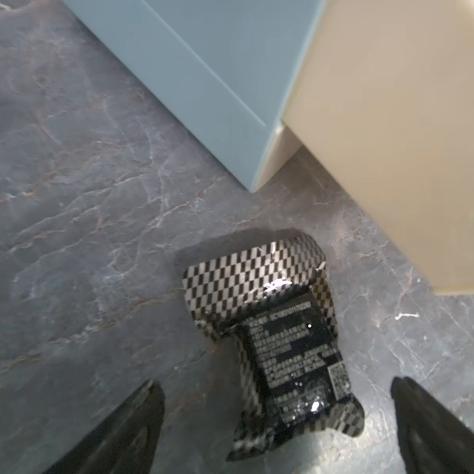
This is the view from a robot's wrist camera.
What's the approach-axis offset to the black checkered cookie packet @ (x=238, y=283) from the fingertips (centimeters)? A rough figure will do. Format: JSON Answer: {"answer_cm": 3}
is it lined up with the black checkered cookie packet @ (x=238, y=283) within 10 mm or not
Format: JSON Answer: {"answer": false}
